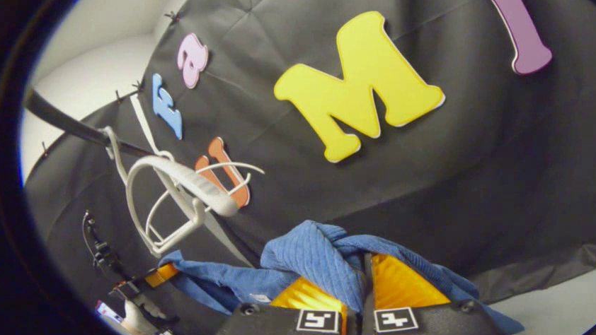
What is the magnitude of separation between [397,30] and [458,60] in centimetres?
15.2

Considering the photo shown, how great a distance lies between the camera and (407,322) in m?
0.055

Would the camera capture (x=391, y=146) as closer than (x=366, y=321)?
No

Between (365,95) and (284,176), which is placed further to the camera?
(284,176)

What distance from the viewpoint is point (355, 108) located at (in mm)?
489

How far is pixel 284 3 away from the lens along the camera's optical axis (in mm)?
485

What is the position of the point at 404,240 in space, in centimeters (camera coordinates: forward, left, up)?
(58.3, -30.0, -25.2)

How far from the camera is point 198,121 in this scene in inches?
33.09

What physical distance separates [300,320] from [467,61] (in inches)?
20.39

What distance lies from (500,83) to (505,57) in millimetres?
69

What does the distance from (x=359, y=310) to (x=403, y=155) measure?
47.2 cm

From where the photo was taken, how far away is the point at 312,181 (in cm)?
65.3

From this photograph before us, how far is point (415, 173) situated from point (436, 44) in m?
0.344

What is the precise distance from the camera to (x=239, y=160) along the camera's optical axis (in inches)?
30.71

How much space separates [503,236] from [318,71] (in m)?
0.753

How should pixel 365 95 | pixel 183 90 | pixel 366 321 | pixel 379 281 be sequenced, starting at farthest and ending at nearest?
pixel 183 90, pixel 365 95, pixel 379 281, pixel 366 321

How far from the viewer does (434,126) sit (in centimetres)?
41.3

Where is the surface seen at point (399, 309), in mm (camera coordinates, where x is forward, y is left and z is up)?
(63, -33, -62)

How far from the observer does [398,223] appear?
0.567 metres

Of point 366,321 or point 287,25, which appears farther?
point 287,25

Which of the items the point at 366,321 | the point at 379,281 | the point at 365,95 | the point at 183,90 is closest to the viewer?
the point at 366,321

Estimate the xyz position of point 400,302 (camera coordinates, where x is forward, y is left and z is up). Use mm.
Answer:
(73, -39, -67)

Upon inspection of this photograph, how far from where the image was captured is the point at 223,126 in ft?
2.524
